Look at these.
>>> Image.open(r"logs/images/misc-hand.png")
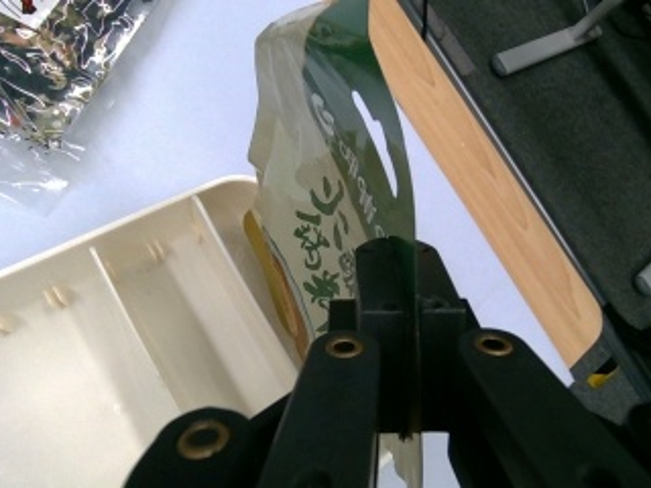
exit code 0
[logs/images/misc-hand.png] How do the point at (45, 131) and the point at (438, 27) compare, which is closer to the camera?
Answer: point at (45, 131)
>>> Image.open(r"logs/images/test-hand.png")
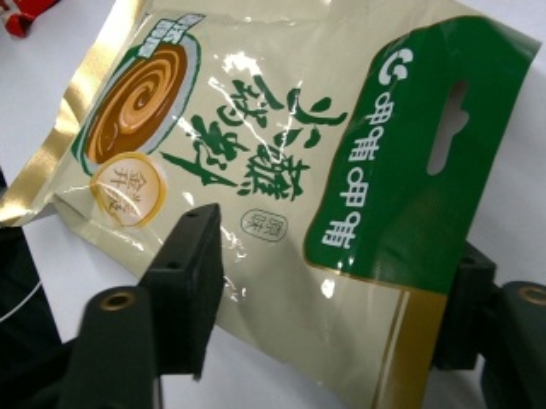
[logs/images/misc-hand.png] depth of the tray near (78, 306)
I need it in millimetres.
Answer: 233
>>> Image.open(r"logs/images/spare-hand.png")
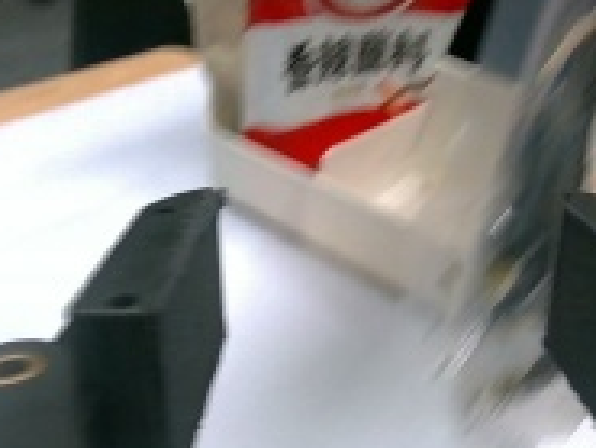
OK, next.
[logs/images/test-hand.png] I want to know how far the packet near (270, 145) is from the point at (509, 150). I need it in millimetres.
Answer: 73
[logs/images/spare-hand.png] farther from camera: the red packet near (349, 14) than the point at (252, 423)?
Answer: Yes
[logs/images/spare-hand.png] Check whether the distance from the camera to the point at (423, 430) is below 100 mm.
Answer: No
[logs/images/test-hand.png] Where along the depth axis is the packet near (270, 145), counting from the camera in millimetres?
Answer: 129
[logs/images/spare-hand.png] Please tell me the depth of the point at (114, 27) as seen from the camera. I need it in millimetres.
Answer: 1525
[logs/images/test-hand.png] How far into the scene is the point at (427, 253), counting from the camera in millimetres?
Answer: 80
